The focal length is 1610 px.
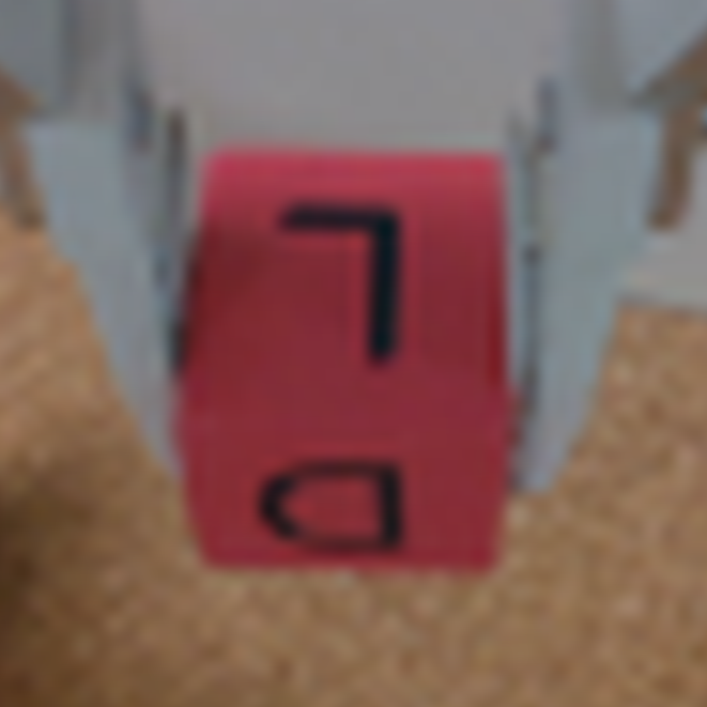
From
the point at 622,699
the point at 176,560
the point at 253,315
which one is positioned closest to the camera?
the point at 253,315

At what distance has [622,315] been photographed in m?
0.44

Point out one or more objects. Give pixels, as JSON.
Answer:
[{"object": "pink block", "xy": [361, 376]}]

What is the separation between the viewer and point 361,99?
43.0 centimetres

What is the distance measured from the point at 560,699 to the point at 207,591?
0.307ft

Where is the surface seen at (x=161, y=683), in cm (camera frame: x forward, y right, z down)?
(39.9, -4.7, 8.2)

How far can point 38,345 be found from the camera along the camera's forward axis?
18.16 inches

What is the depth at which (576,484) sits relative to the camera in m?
0.41

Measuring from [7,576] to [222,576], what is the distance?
0.06m

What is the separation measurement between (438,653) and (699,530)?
7.3 centimetres

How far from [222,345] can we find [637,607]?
0.770 feet

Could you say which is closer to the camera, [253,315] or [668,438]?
[253,315]

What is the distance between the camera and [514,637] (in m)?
0.39

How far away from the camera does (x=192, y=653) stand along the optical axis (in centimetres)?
40.2

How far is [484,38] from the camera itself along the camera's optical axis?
395mm

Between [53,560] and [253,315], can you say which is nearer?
[253,315]

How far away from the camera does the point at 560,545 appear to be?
1.331 ft

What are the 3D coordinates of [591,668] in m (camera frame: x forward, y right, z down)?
(0.386, 0.057, 0.076)
